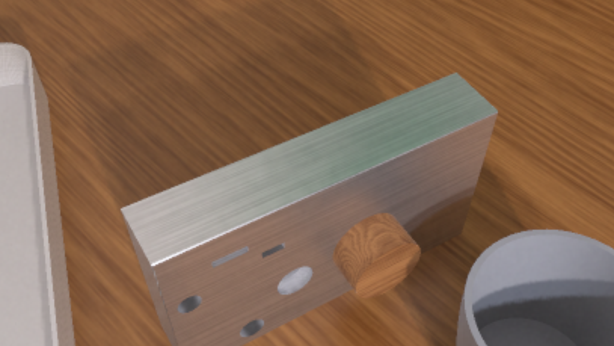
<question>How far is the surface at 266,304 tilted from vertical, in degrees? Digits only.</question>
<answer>0</answer>
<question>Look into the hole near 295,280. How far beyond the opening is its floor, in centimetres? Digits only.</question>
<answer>1</answer>
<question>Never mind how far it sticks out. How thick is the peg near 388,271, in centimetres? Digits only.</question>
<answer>4</answer>
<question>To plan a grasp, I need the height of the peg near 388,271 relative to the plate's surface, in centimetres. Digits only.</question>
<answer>2</answer>
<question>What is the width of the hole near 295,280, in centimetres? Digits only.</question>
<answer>2</answer>
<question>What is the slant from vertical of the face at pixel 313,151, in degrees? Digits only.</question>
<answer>90</answer>
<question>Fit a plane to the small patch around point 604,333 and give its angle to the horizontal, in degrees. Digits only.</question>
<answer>82</answer>
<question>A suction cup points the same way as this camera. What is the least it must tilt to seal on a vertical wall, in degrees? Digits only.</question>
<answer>48</answer>
